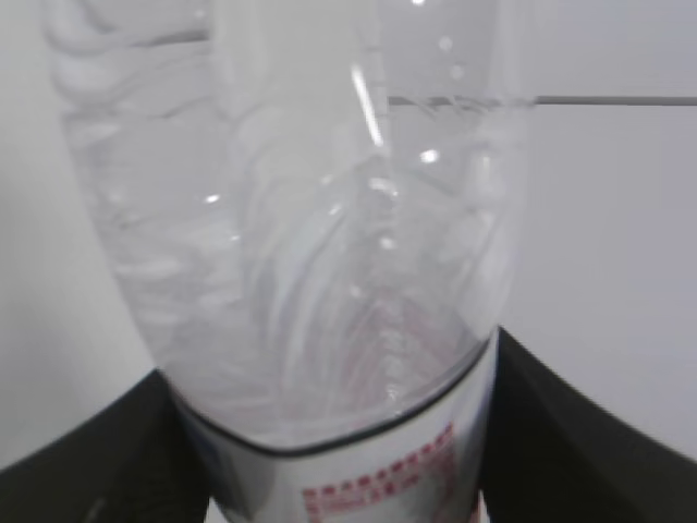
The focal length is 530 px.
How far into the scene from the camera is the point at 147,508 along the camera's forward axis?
0.226ft

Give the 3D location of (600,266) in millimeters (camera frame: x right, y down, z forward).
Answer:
(166, 16, 359)

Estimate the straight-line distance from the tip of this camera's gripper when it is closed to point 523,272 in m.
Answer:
0.277

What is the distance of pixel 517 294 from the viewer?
1.212 feet

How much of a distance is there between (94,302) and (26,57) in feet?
0.338

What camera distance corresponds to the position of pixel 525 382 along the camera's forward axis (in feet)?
0.290

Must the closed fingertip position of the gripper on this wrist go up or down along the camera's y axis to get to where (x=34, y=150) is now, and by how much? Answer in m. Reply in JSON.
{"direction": "up", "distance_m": 0.060}

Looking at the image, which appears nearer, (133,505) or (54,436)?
(133,505)

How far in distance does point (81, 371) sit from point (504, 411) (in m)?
0.205

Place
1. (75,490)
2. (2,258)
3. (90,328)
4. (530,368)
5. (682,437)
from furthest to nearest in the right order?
(682,437) > (90,328) > (2,258) > (530,368) > (75,490)

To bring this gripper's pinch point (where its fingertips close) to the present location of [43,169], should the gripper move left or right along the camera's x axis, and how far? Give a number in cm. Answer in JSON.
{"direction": "left", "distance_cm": 11.8}

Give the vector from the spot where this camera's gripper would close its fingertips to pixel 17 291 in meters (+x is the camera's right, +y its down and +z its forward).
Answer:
(-0.124, -0.007, 0.081)

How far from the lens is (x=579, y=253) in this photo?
364 mm

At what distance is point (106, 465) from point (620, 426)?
7.0 centimetres

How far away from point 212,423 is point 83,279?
0.531ft

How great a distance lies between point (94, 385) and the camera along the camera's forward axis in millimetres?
242

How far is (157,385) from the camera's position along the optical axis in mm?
89

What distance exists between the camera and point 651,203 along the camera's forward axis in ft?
1.159

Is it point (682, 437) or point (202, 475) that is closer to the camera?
point (202, 475)

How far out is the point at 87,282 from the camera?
0.769 ft

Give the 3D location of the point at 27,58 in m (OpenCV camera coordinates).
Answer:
(-0.119, -0.068, 0.199)

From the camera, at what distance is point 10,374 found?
20.2 centimetres

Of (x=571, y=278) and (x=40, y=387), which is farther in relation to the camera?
(x=571, y=278)

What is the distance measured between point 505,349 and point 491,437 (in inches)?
0.63

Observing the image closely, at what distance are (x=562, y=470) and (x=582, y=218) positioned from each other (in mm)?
329

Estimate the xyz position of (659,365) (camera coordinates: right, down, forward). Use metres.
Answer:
(0.191, 0.077, 0.335)

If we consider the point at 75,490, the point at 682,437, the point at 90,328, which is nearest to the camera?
the point at 75,490
